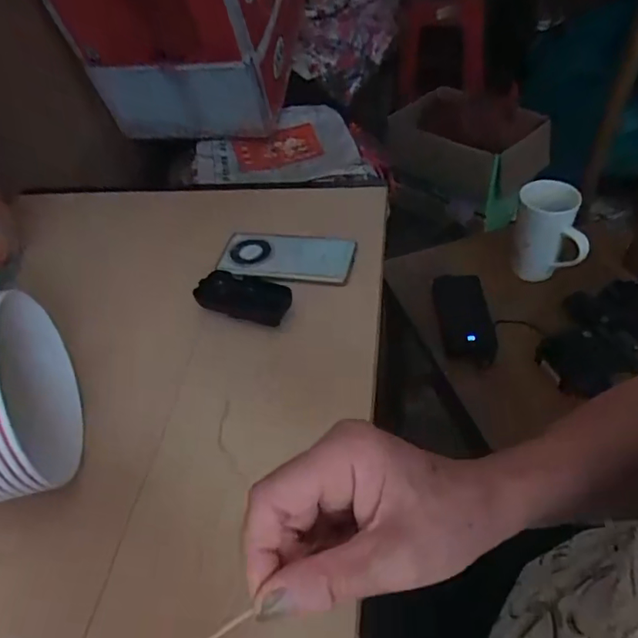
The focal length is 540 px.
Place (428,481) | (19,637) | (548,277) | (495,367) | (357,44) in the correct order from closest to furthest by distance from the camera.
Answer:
1. (428,481)
2. (19,637)
3. (495,367)
4. (548,277)
5. (357,44)

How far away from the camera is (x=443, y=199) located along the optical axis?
4.929 feet

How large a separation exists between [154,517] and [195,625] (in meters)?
0.109

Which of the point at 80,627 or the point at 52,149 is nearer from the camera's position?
the point at 80,627

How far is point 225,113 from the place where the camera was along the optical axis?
3.716 feet

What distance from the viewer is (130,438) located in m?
0.515

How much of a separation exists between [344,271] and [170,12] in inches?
23.42

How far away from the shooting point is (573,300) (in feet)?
2.659

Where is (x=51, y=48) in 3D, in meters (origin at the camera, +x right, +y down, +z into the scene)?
(-0.513, -0.517, 1.038)

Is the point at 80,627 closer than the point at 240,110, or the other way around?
the point at 80,627

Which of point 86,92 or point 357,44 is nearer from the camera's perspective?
point 86,92

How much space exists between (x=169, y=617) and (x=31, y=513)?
0.161 metres

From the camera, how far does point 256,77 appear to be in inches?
40.98

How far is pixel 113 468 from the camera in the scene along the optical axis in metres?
0.515

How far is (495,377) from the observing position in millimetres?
734

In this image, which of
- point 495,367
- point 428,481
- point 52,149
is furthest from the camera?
point 52,149

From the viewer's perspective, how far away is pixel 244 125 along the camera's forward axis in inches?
45.36

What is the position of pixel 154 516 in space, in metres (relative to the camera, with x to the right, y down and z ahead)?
(-0.160, 0.192, 0.527)

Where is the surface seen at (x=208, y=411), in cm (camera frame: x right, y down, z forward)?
(-10.7, 9.0, 52.6)

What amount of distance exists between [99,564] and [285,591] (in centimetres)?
36.5

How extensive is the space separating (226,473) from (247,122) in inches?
32.73

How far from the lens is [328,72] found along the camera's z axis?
137.0 cm

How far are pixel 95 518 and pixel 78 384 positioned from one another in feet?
0.425
